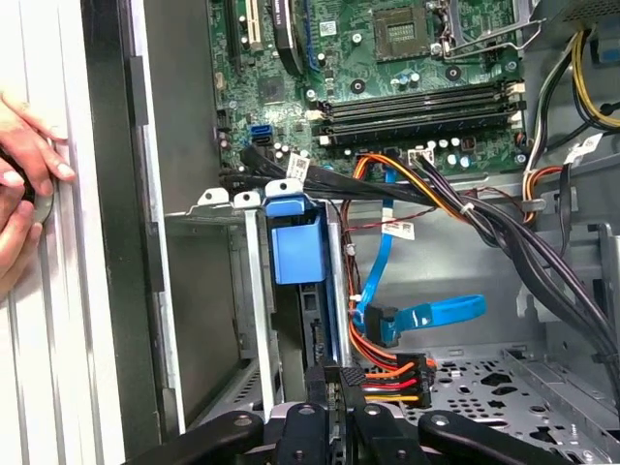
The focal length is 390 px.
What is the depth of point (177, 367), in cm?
17.5
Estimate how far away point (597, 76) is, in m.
0.297
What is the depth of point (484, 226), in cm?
24.3
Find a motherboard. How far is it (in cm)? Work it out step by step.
Pixel: (330, 81)
Opposite edges: (215, 87), (523, 87)
Size in the image = 523 - 215 = 308 px
True size ~ 24.0 cm
Distance = focal length * true size / size in the image = 390 * 24.0 / 308 = 30.4 cm
